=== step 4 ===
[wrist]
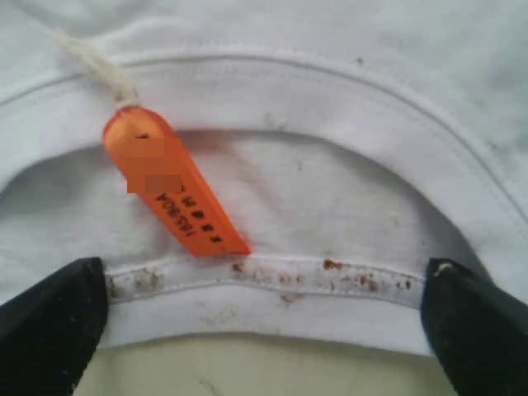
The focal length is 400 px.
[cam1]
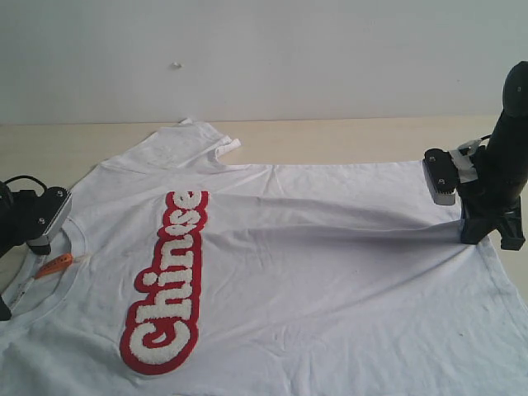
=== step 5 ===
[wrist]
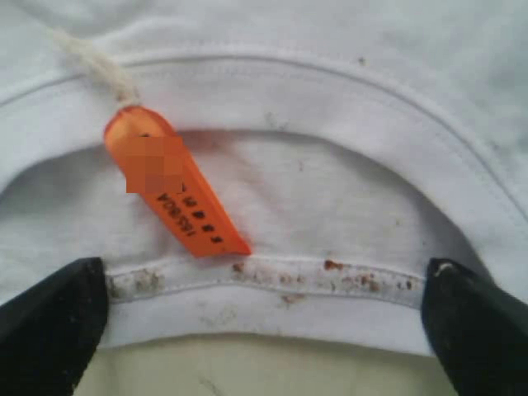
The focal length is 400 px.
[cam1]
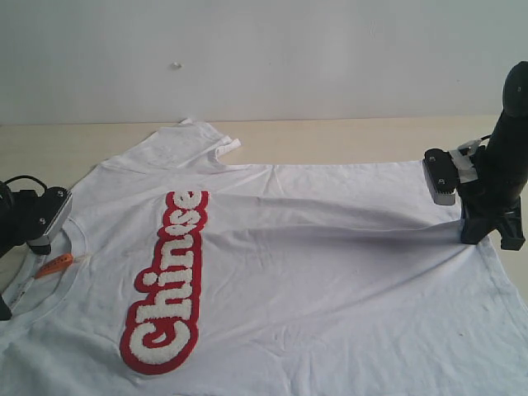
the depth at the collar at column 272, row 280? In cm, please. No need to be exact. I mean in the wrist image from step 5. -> 12 cm
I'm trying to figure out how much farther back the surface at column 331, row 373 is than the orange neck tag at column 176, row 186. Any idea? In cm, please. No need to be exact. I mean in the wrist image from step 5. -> 4 cm
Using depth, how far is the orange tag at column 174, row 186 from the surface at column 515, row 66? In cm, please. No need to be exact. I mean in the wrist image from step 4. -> 9 cm
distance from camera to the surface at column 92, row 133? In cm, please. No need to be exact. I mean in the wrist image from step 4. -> 11 cm
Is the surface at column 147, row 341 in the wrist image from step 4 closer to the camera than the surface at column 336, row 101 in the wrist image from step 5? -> No
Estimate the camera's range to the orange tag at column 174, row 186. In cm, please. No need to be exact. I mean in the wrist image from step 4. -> 10 cm
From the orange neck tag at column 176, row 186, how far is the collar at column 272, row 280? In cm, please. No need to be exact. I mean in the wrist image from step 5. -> 4 cm
